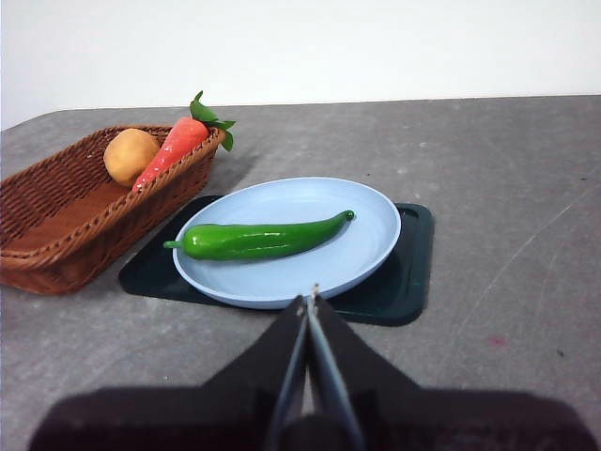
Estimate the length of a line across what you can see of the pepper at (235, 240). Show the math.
Real size ≈ 15.4 cm
Endpoints: (164, 247), (339, 230)
Size in pixels = √((339 - 164)² + (247 - 230)²) = 176 px
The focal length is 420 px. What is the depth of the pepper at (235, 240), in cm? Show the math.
Depth = focal length · real size / size in pixels = 420 · 15.4 / 176 = 36.8 cm
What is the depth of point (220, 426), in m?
0.05
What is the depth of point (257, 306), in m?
0.31
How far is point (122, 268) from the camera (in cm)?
38.9
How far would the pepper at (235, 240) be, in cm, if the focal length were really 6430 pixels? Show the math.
Depth = focal length · real size / size in pixels = 6430 · 15.4 / 176 = 562.6 cm
